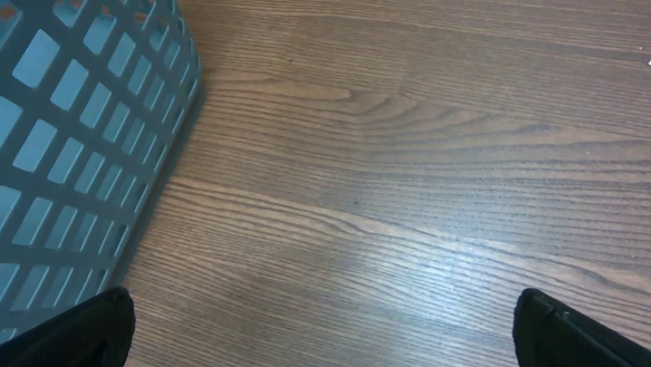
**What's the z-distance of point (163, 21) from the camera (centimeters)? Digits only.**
25.0

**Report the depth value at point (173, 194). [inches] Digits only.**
13.6

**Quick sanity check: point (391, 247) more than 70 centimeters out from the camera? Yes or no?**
no

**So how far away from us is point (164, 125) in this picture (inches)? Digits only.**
11.4

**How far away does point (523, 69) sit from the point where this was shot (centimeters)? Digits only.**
35.4

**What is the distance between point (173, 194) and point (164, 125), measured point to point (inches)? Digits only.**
3.2

